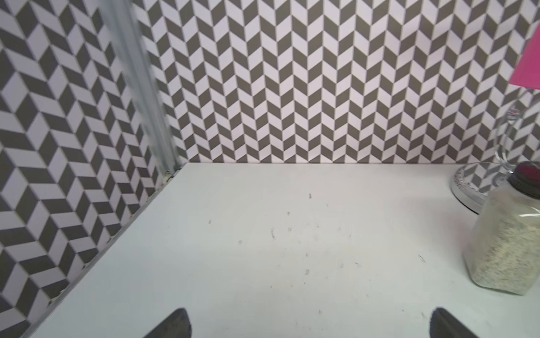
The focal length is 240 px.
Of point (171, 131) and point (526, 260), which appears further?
point (171, 131)

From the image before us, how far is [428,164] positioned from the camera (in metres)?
0.458

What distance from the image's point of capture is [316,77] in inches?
16.64

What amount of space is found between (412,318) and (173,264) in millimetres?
260

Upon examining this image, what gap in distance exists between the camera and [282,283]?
25.5 centimetres

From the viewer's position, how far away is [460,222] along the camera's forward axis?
29.6cm

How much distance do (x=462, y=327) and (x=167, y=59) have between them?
492 millimetres

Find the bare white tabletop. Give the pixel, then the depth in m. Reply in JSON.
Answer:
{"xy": [270, 245], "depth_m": 0.304}

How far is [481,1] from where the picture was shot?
1.097 feet

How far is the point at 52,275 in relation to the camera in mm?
321

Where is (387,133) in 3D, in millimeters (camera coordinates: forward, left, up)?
(446, -230, 64)

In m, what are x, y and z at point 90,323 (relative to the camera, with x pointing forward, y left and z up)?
(0.250, 0.171, -0.140)

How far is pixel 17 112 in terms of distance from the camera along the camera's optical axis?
28.6cm

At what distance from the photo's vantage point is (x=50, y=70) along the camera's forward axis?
0.316m

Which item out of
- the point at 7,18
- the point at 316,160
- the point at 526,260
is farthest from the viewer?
the point at 316,160

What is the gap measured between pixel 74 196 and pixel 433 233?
46.8cm

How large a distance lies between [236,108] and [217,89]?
44 millimetres

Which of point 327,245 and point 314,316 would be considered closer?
point 314,316
